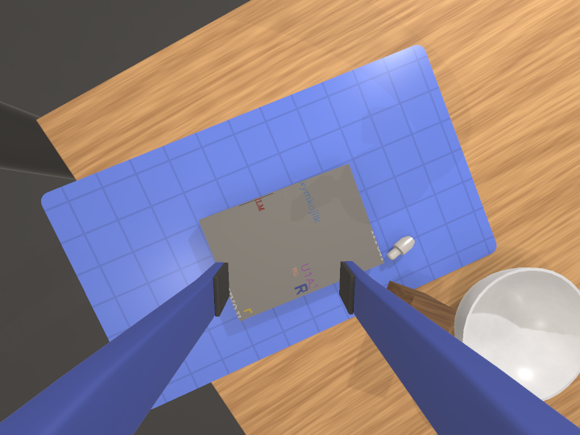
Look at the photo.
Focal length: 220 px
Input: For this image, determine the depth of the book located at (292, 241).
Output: 238 millimeters
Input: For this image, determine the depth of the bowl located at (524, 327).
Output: 270 millimeters
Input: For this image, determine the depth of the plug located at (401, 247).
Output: 248 millimeters
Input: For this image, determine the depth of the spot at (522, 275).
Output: 252 millimeters
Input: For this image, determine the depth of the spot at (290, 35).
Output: 248 millimeters
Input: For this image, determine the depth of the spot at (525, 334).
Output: 269 millimeters
